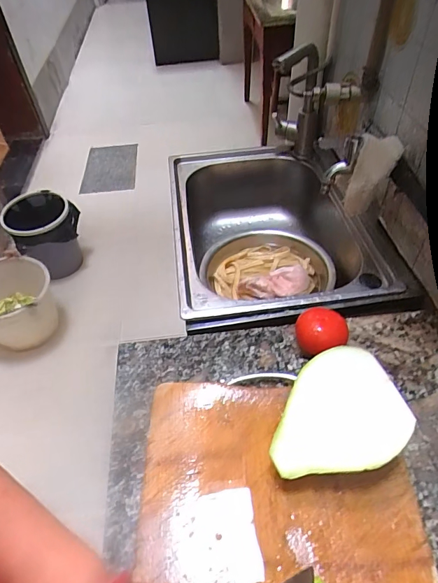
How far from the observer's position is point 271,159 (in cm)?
93.3

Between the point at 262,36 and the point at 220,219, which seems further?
the point at 262,36

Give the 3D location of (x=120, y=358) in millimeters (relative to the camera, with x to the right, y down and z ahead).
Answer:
(-143, 98, 569)

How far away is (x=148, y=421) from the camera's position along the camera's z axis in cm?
50.7

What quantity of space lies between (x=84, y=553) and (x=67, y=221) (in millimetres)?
1391

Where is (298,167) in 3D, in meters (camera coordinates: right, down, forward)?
(0.190, -0.297, 0.936)

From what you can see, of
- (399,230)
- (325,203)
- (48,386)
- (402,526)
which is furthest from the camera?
(48,386)

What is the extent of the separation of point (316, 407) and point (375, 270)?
35.8 cm

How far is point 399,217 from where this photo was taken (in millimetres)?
659

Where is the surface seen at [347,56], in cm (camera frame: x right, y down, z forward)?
(26.8, -48.9, 81.6)

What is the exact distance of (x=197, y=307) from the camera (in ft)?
2.082

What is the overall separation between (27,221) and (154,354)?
47.83 inches

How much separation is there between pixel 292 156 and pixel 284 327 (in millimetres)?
519

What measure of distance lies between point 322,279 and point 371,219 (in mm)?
163

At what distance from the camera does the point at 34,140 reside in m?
2.144

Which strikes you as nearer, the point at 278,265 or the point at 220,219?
the point at 278,265

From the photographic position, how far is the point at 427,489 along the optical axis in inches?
17.24

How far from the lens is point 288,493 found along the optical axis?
1.404 feet

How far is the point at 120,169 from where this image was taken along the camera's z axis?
193.9 centimetres

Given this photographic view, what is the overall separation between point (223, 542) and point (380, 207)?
0.596m

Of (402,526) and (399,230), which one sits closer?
(402,526)

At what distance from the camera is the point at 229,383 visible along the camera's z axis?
1.728 ft

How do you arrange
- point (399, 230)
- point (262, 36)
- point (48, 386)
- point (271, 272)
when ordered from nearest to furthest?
point (399, 230), point (271, 272), point (48, 386), point (262, 36)
